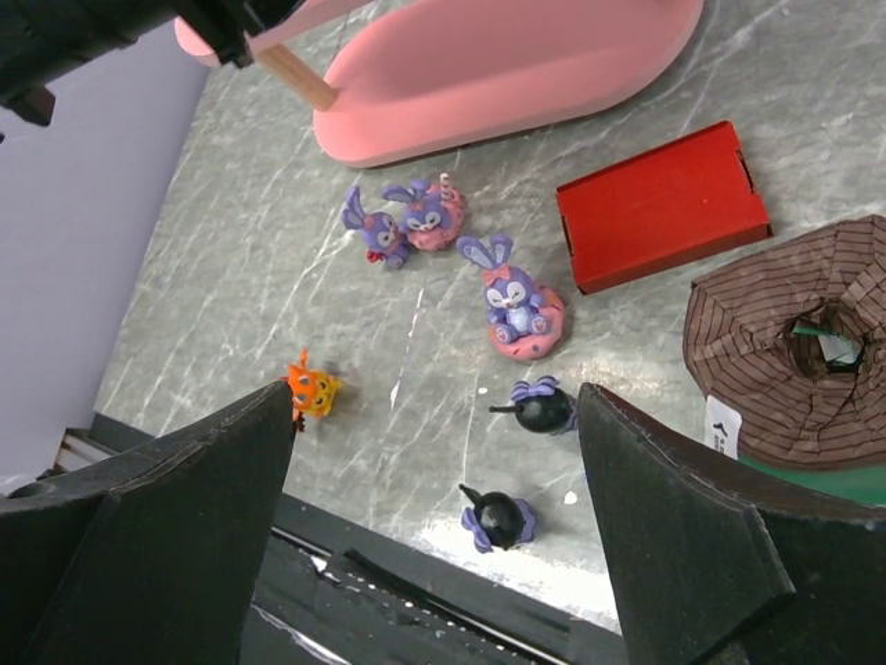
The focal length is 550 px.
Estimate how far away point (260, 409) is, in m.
0.124
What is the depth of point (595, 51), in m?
0.432
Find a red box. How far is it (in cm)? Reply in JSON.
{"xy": [672, 207], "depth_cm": 36.9}
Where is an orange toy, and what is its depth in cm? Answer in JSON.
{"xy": [312, 387], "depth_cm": 46.5}
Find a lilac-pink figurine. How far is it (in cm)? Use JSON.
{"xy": [380, 232], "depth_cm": 47.7}
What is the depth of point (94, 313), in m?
0.759
